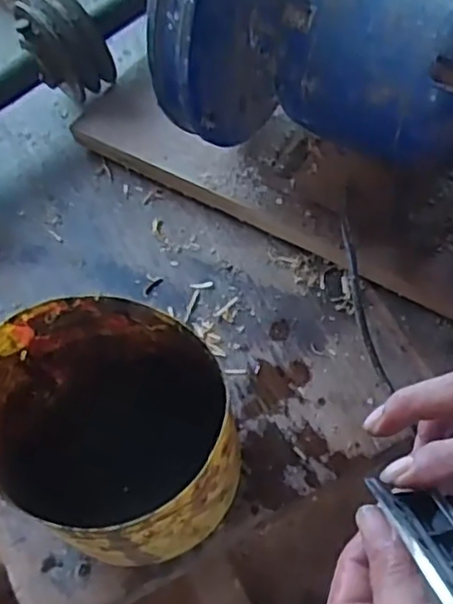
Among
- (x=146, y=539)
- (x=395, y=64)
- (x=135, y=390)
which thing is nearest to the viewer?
(x=146, y=539)

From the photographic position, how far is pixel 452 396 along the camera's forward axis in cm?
29.7

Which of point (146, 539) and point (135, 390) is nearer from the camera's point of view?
point (146, 539)

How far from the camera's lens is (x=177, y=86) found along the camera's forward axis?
0.55m

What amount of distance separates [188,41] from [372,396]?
0.31 metres

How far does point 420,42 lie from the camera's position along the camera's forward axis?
1.545 ft

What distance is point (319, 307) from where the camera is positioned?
61.7 cm

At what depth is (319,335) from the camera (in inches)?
23.70

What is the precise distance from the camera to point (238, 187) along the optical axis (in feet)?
2.15

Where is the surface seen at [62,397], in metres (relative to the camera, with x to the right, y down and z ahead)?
(-0.129, 0.079, 0.537)

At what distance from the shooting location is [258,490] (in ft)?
1.75

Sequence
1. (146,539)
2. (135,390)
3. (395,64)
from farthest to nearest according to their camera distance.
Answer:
(135,390)
(395,64)
(146,539)

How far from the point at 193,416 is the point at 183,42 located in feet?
0.96

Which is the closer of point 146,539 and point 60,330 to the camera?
point 146,539

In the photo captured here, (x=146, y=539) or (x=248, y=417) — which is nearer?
(x=146, y=539)

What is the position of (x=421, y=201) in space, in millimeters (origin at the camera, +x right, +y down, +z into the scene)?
(177, -89, 595)

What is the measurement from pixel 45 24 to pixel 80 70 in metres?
0.05

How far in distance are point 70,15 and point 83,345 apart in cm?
35.4

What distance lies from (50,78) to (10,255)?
0.603 ft

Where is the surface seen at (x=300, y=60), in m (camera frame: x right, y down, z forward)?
(0.058, -0.176, 0.516)

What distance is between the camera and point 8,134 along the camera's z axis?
75.8 centimetres

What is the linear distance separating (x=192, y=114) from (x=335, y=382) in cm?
25.2

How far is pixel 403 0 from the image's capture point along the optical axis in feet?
1.57
